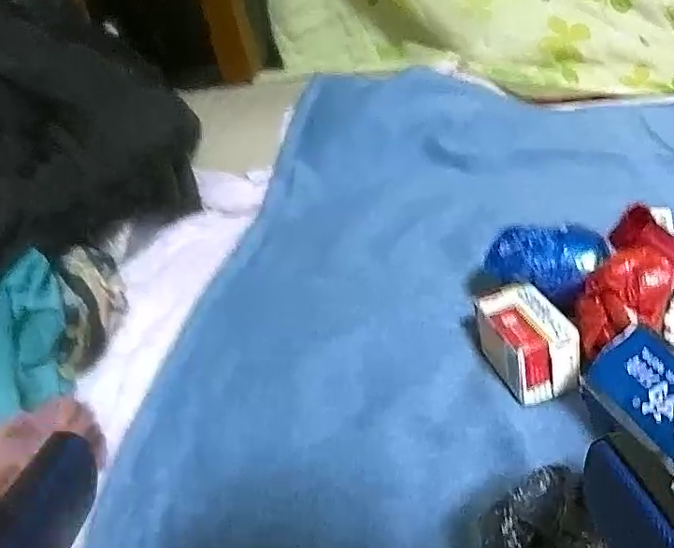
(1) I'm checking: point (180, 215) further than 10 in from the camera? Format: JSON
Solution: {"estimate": true}
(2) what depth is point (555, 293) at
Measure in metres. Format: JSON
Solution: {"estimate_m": 0.418}
